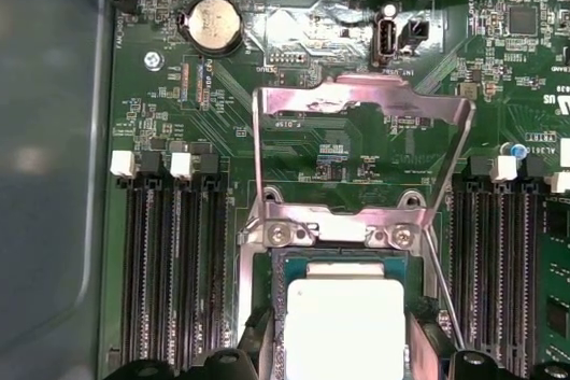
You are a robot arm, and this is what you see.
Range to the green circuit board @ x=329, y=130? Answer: 16.8 cm
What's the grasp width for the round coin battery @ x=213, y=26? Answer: 2.3 cm
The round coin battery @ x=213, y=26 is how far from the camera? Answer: 16.2 cm
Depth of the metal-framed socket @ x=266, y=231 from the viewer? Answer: 15.8 cm
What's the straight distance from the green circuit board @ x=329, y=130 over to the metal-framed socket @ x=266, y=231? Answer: 4.6 cm
